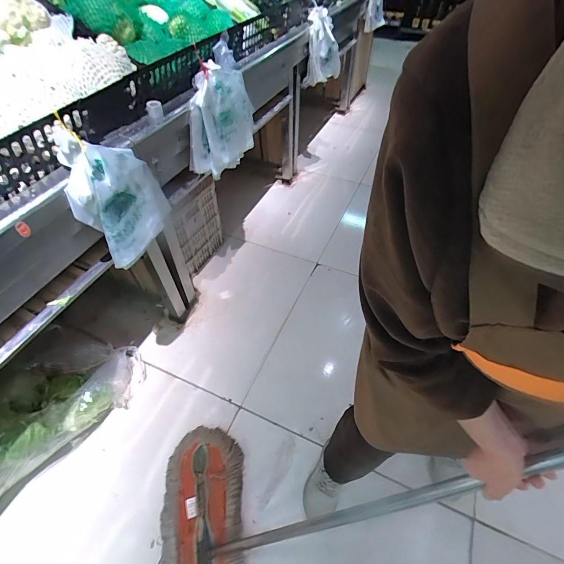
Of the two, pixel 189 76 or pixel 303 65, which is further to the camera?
pixel 303 65

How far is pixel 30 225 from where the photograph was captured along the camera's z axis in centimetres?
68.0

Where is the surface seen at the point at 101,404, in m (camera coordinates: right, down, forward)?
(-0.647, 0.438, 1.176)

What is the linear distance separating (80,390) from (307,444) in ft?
2.67

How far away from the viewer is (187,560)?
3.079ft

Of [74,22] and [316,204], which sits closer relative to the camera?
[74,22]

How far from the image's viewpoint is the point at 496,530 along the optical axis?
3.331ft

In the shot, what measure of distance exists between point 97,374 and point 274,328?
29.99 inches

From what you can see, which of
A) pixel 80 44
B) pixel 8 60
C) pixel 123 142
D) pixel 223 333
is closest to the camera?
pixel 8 60

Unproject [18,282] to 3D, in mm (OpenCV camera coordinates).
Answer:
(-572, 1, 712)

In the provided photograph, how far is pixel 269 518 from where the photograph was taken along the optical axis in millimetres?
1015

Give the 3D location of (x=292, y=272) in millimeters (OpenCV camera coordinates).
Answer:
(62, -57, 1874)

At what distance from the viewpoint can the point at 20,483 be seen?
107.8cm

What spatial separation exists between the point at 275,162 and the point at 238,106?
1.20 metres

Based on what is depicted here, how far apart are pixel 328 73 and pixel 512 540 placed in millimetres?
2550

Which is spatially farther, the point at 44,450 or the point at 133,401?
the point at 133,401

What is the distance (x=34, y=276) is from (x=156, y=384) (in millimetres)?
715

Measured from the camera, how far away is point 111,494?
3.546 feet

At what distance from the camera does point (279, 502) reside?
104.8 cm

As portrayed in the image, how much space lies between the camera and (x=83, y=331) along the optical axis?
55.59 inches

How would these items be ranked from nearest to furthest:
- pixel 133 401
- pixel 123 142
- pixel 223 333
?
pixel 123 142, pixel 133 401, pixel 223 333

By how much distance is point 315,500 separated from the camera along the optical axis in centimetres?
100.9

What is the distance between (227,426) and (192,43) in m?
1.33
